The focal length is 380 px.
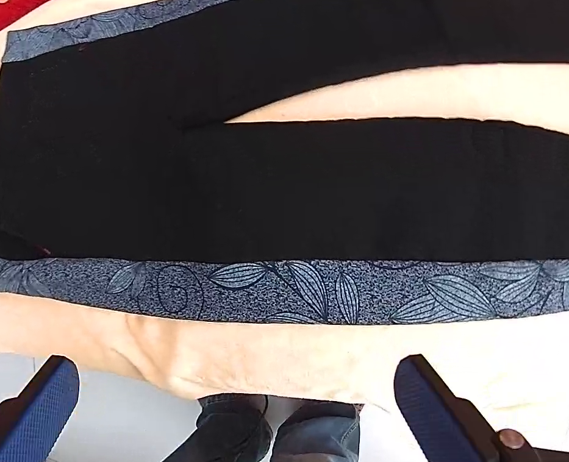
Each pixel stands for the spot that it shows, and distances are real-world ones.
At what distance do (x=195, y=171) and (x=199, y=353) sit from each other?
171 mm

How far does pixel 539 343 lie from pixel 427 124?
21.6 centimetres

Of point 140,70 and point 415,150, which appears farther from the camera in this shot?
point 140,70

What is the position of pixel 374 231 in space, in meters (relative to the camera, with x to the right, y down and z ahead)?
(0.070, 0.000, 0.286)

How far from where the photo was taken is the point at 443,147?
0.936 ft

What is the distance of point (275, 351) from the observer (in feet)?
1.053

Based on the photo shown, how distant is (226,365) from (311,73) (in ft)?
0.934

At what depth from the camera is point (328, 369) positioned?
1.034ft

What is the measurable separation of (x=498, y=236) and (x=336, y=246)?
13.5cm

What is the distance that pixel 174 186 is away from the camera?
1.056 ft

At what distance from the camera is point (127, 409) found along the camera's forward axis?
0.859 meters

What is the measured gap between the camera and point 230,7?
0.368 meters

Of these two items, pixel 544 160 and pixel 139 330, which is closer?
pixel 544 160

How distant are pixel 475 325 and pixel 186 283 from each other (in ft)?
0.832

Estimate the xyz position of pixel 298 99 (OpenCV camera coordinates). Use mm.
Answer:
(15, -120, 327)

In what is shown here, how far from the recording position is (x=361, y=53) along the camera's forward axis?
32.2 cm

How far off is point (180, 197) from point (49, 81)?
0.269 meters

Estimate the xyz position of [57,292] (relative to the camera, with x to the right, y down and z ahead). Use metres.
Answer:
(-0.236, 0.063, 0.338)

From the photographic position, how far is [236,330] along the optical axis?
1.058 feet

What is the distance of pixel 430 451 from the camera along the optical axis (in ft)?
0.284
